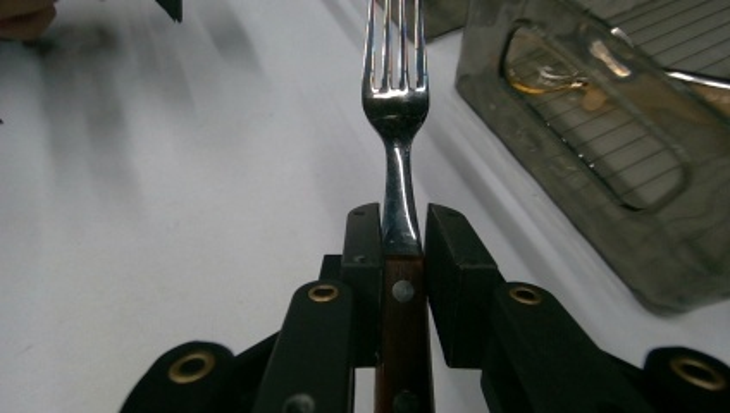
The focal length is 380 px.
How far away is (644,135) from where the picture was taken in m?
0.182

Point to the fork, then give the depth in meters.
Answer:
(393, 95), 0.117 meters

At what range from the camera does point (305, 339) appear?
5.5 centimetres

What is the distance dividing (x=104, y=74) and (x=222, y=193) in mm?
135

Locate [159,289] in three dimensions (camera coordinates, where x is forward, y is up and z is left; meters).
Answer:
(0.165, -0.037, 0.091)

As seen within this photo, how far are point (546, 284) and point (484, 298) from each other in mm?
99

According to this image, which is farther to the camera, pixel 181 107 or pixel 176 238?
pixel 181 107

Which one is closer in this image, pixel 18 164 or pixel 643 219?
pixel 643 219

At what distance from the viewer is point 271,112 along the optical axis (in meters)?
0.212

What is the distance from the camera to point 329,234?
171 millimetres

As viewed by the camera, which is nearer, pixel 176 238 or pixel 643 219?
pixel 643 219

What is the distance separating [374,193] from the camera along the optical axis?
0.180m

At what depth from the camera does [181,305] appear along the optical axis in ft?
0.526

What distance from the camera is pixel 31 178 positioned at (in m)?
0.201

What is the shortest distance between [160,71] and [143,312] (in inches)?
6.12

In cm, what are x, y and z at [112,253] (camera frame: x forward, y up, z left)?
(17.5, -2.3, 11.9)

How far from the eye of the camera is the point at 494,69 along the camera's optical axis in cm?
16.7

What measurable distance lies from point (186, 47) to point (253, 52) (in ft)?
0.158
